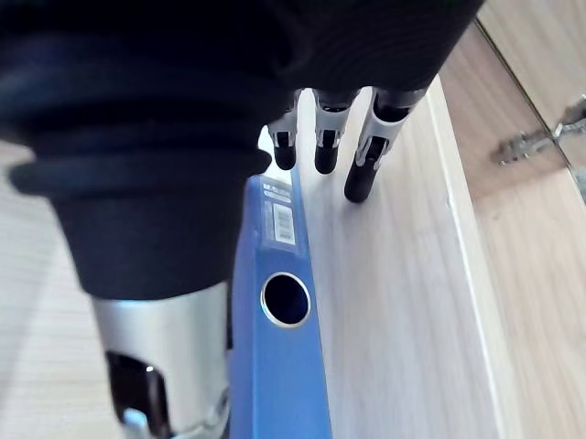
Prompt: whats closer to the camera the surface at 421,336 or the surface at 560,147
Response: the surface at 421,336

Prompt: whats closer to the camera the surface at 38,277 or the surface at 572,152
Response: the surface at 38,277

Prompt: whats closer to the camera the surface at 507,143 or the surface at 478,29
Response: the surface at 478,29

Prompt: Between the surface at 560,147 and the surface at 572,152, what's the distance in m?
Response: around 0.028 m

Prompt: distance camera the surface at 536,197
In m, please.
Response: around 0.404 m

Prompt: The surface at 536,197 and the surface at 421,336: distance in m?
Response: around 0.448 m

